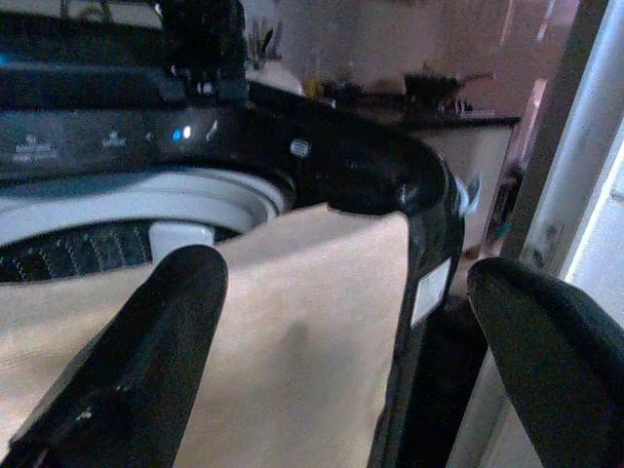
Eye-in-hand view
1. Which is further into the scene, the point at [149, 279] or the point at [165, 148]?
The point at [165, 148].
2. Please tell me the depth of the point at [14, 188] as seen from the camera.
Roughly 0.49 m.
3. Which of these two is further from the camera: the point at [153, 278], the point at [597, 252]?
The point at [597, 252].
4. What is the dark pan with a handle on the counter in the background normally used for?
It is normally used for cooking food.
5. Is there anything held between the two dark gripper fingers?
Nothing appears to be held between them
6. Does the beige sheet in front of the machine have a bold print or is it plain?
Plain, with no bold print
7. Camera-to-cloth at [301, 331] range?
Roughly 0.23 m.
